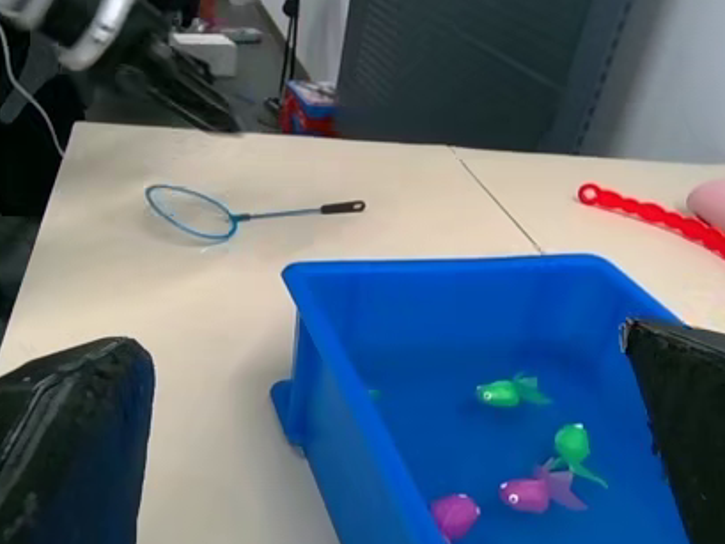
[request] Judging by depth only, is the tub near (360, 410) nearer to the viewer than the spot at (511, 206)? (yes/no)
[reply] yes
[request] Depth reading at the spot at (107, 470), in cm?
[reply] 7.7 cm
[request] How much distance lies between the spot at (112, 206) and the tub near (360, 410), point to point, in cm?
[reply] 35.5 cm
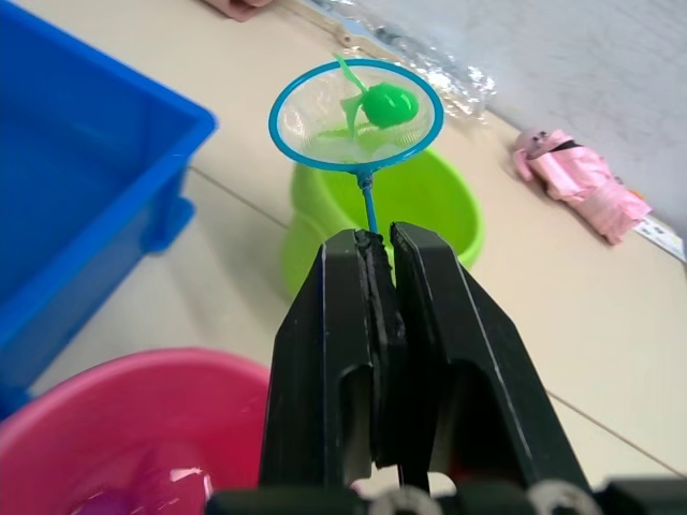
[request] Judging by depth only, is the spot at (461, 210) nearer to the viewer than the tiny green toy fish near (388, 106)? (yes/no)
[reply] no
[request] Depth reading at the spot at (413, 29), in cm?
[reply] 57.3 cm
[request] How much distance lies between the spot at (234, 278) and the tiny green toy fish near (388, 106), point to point, in cm?
[reply] 15.0 cm
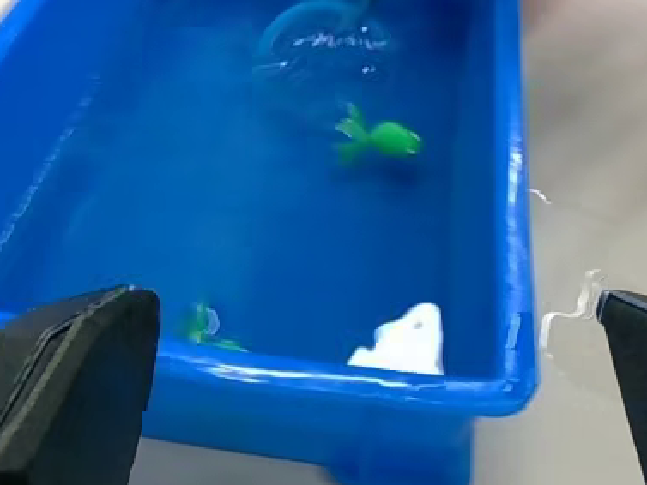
[request] Judging by depth only, is the spot at (340, 484) nearer to the viewer than the spot at (52, 266)? (yes/no)
[reply] yes
[request] Depth reading at the spot at (292, 69), in cm?
[reply] 33.4 cm
[request] How much distance lies between the spot at (52, 266) and the spot at (316, 460), point to point, in cm?
[reply] 12.2 cm
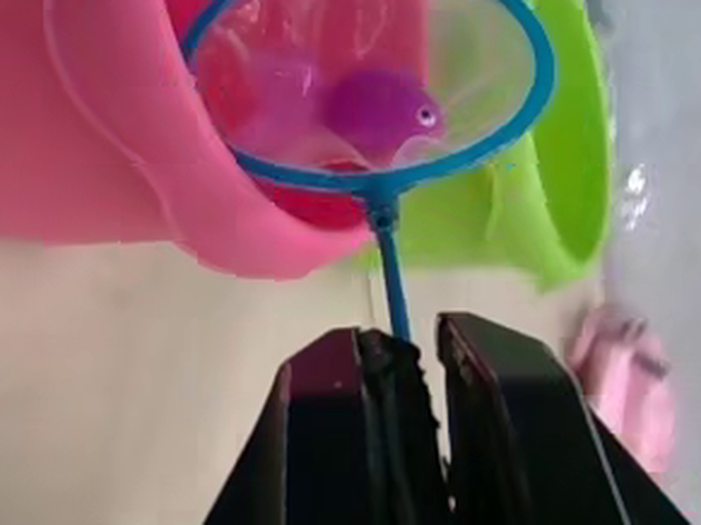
[request] Judging by depth only, is the spot at (514, 473) nearer to the viewer than the magenta toy fish near (381, 107)? (yes/no)
[reply] yes
[request] Depth reading at the spot at (557, 417), in cm?
[reply] 7.2 cm
[request] How much distance lies between the magenta toy fish near (381, 107) and the spot at (328, 56), point to point, in cm?
[reply] 1.5 cm
